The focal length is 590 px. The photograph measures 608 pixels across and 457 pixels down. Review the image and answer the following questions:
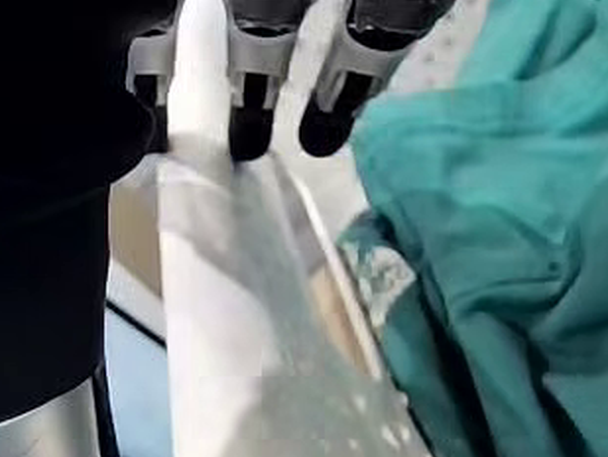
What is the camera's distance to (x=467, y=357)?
7.29 inches

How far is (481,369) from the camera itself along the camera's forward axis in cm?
18.3

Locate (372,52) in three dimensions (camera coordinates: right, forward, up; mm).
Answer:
(13, 132, 35)

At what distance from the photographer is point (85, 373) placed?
5.7 centimetres

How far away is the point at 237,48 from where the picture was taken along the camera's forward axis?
0.148 meters

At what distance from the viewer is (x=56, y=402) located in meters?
0.055

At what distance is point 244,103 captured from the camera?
0.164 m

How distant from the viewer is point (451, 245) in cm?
20.4

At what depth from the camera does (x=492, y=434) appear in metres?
0.175

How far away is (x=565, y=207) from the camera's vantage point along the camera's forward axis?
0.651 ft

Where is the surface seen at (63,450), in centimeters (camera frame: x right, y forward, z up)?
(-2.5, 5.7, -2.3)

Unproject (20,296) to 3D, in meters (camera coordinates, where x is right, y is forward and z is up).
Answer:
(-0.025, 0.050, -0.006)
